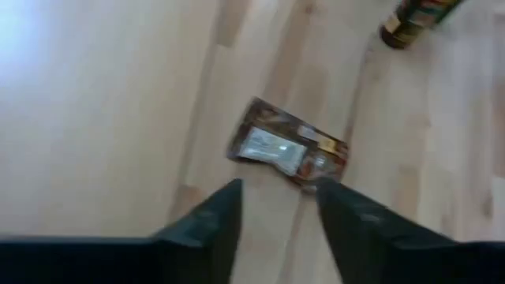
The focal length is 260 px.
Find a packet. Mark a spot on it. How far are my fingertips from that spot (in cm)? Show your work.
Where the fingertips would meet: pixel (277, 188), depth ≈ 11.0 cm
Packet: pixel (288, 150), depth ≈ 29.2 cm
Forward = object depth - fingertip depth = 29.2 - 11.0 = 18.2 cm
Right of the fingertips ≈ 2.9 cm
Down from the fingertips ≈ -1.2 cm
Straight-line distance = √(forward² + right² + down²) = √(18.2² + 2.9² + (-1.2)²) = 18.5 cm
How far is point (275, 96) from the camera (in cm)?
31.4
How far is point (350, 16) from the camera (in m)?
0.367
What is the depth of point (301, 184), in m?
0.280
